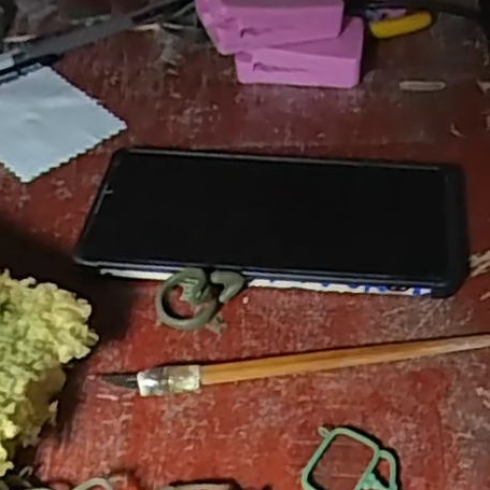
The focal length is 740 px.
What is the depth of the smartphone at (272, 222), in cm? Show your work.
Edge pixels: (89, 212), (468, 231)
Physical span across the line of sight ≈ 17.5 cm
Span in the image = sqrt((468 - 89)^2 + (231 - 212)^2) = 379 px
Distance = focal length * physical span / span in the image = 740 * 17.5 / 379 = 34.2 cm
